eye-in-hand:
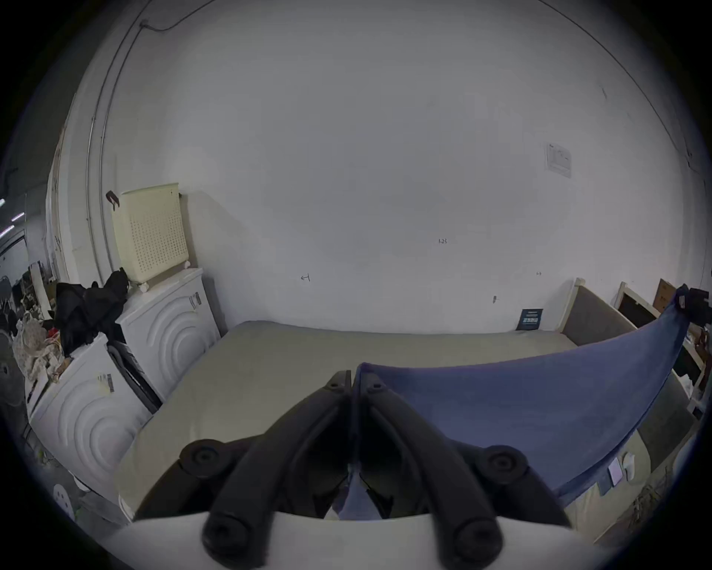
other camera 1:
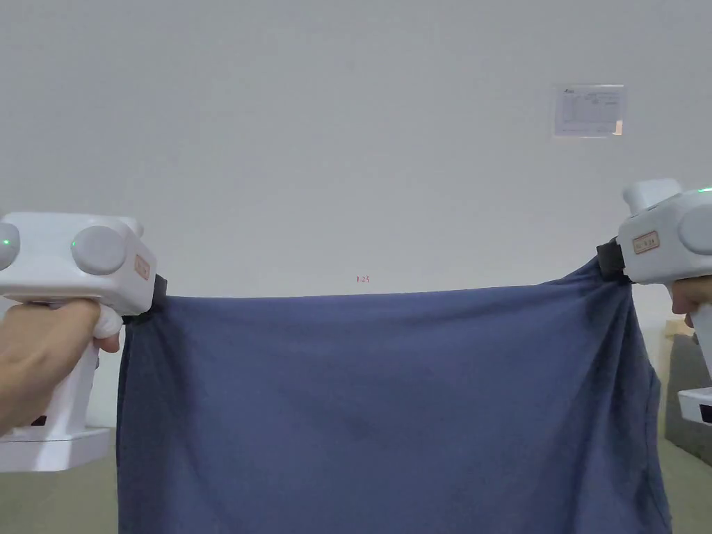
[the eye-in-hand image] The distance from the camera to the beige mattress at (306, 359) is 84.7 centimetres.
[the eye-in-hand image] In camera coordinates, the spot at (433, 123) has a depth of 66.2 centimetres.
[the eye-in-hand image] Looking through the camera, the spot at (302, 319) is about 110.6 centimetres away.
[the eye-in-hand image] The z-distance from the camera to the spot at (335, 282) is 100.2 centimetres.
